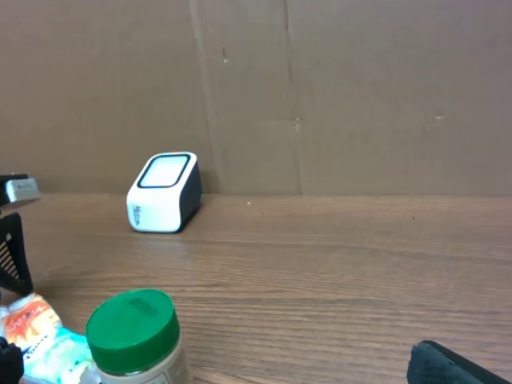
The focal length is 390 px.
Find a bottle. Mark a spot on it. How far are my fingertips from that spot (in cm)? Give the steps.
Where the fingertips would meet: pixel (220, 359), depth ≈ 9.5 cm
Bottle: pixel (132, 327), depth ≈ 27.4 cm
Forward = object depth − fingertip depth = 27.4 − 9.5 = 17.9 cm
Right of the fingertips ≈ -6.2 cm
Down from the fingertips ≈ 4.4 cm
Distance = √(forward² + right² + down²) = √(17.9² + (-6.2)² + 4.4²) = 19.4 cm
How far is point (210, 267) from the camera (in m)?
0.488
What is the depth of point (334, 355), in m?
0.330
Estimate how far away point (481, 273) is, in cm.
39.6
